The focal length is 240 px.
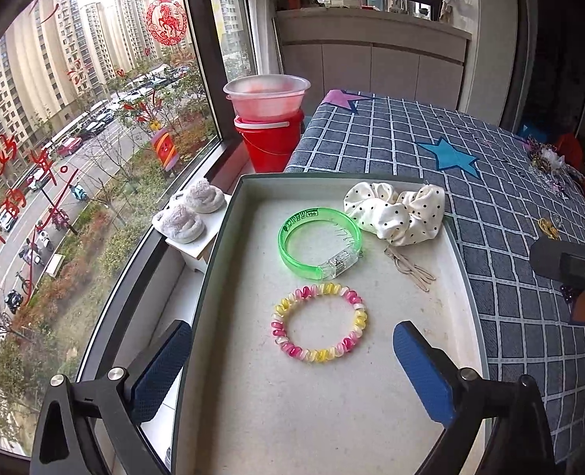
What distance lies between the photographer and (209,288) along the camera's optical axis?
176 millimetres

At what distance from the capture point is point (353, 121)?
16.47 inches

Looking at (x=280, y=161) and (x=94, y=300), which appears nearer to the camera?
(x=94, y=300)

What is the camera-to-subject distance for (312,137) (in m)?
0.374

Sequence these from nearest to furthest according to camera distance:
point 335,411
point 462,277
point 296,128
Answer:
1. point 335,411
2. point 462,277
3. point 296,128

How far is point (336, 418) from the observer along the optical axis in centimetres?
13.1

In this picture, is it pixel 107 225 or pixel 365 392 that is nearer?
pixel 365 392

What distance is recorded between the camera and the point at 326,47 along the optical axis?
3.585 ft

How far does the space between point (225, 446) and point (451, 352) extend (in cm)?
18.9

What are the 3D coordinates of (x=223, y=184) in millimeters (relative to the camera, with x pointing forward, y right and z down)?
(1164, -343, -267)

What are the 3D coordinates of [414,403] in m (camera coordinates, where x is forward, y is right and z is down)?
(0.129, 0.089, 0.119)

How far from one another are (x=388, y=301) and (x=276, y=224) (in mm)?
134

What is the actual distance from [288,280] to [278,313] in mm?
35

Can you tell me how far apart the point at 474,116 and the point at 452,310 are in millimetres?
1505

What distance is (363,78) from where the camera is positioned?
119.9 cm

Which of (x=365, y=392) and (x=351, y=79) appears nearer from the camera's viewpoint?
(x=365, y=392)

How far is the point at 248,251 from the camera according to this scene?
9.13 inches

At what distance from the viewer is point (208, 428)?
12.8 cm

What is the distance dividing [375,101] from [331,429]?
63.0cm

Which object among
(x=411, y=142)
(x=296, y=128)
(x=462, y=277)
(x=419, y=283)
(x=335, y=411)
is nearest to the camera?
(x=335, y=411)

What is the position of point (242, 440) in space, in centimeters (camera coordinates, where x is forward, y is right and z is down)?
(12.4, -3.6, 14.1)

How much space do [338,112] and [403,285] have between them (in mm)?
394

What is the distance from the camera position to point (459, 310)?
0.160m
